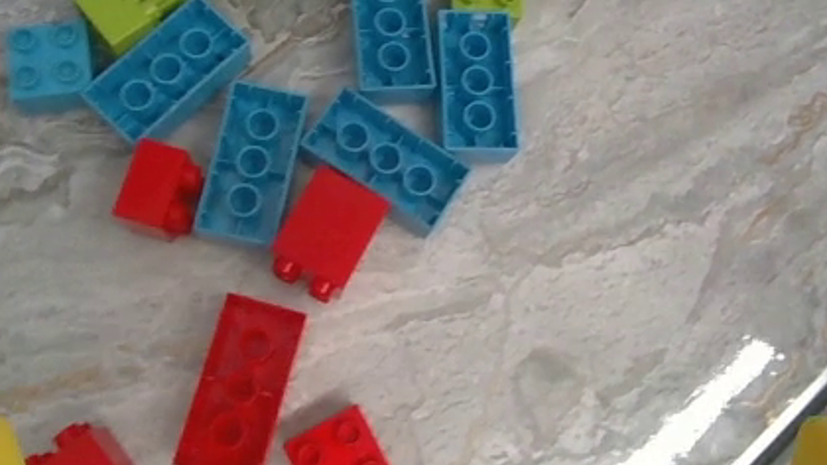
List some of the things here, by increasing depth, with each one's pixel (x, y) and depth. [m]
1. red toy brick: [162, 188], 0.290 m
2. red toy brick: [329, 229], 0.292 m
3. blue toy brick: [245, 196], 0.305 m
4. blue toy brick: [48, 64], 0.310 m
5. blue toy brick: [420, 180], 0.317 m
6. blue toy brick: [479, 95], 0.325 m

